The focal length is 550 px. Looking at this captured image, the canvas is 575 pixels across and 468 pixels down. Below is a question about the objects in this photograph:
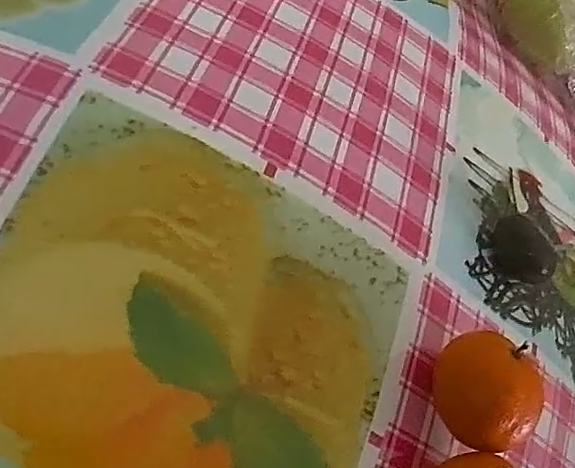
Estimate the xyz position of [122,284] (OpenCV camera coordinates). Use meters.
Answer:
(-0.040, 0.012, 0.128)

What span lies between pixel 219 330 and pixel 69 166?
2.28 inches

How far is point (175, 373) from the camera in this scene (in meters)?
0.125

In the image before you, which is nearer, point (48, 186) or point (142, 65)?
point (48, 186)

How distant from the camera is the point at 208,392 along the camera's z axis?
12.7 centimetres

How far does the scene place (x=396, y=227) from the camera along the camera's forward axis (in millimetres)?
180

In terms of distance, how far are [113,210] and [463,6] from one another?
247 mm

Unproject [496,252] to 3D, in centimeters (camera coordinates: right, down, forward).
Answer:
(8.0, 0.2, 19.9)

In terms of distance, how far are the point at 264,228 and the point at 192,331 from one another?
0.038 metres

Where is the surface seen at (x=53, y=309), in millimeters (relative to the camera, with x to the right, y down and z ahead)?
(-54, 16, 117)

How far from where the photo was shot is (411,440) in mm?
152

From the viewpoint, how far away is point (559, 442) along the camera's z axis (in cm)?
18.8

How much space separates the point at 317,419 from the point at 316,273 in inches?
1.61

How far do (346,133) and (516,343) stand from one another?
0.096 m

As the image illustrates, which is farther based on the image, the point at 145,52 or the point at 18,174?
the point at 145,52

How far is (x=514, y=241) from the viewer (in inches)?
7.52

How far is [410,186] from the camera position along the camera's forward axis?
19.1 centimetres

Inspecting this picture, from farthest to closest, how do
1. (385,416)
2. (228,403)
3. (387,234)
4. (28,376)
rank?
(387,234), (385,416), (228,403), (28,376)

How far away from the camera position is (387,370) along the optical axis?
0.156 meters

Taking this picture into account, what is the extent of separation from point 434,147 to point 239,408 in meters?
0.131

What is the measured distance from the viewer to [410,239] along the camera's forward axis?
181 mm

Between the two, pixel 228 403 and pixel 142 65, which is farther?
pixel 142 65

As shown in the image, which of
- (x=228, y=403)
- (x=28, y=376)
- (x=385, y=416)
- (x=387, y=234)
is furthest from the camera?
(x=387, y=234)
